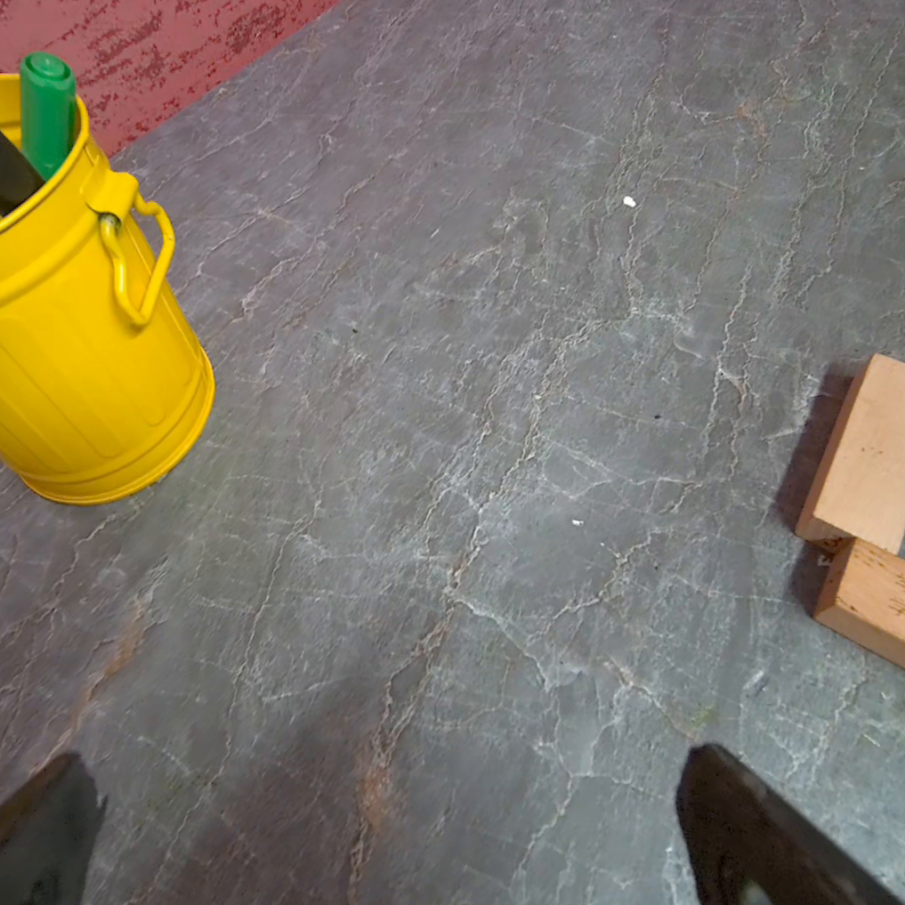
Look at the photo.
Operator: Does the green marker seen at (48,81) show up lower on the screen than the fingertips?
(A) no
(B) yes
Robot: (A) no
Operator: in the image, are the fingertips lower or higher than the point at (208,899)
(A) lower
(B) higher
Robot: (B) higher
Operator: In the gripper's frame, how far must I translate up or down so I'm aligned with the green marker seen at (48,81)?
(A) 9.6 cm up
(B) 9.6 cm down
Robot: (A) 9.6 cm up
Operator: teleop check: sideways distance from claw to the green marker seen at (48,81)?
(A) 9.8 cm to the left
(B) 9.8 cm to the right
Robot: (A) 9.8 cm to the left
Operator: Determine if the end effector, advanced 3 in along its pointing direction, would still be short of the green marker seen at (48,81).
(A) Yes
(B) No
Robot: (A) Yes
